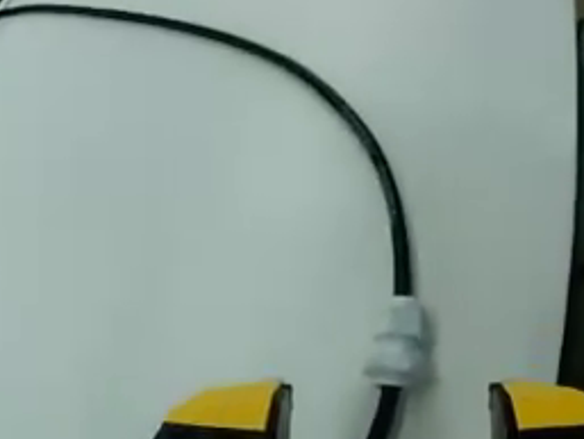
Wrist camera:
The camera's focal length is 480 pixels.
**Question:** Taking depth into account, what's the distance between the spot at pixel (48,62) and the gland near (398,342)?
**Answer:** 27.2 centimetres

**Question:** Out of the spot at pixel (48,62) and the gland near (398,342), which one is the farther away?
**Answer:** The spot at pixel (48,62)

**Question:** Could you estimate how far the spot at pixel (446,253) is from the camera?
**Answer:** 18.4 centimetres

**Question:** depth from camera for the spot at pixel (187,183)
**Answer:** 22.0 centimetres

